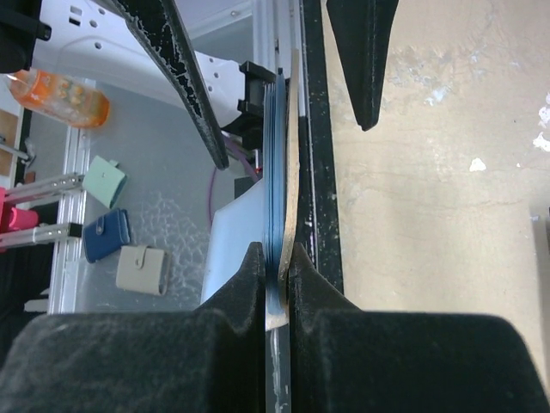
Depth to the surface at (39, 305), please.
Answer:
95.5 centimeters
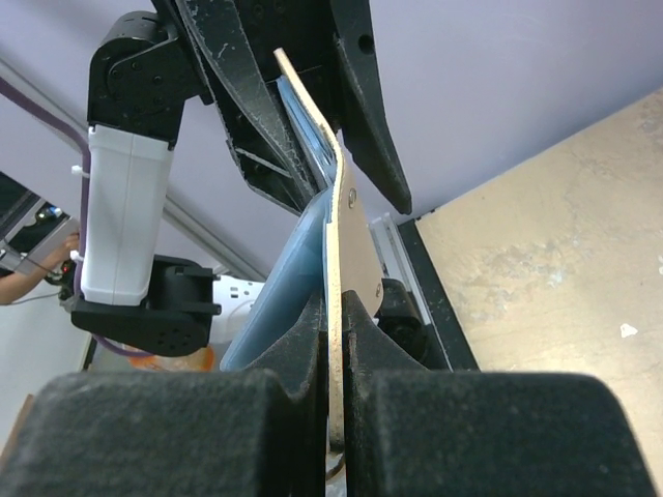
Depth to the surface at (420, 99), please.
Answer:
63.6 centimeters
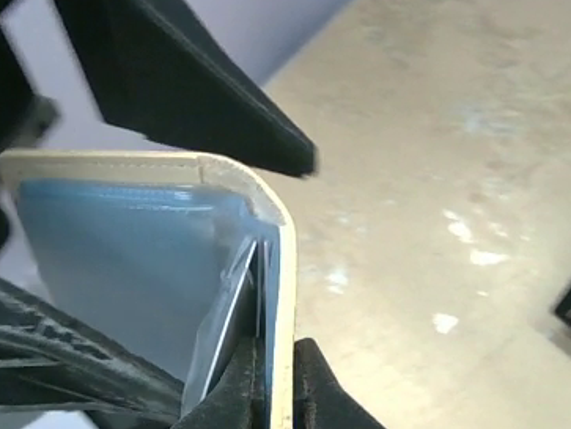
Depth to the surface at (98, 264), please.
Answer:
18.2 centimeters
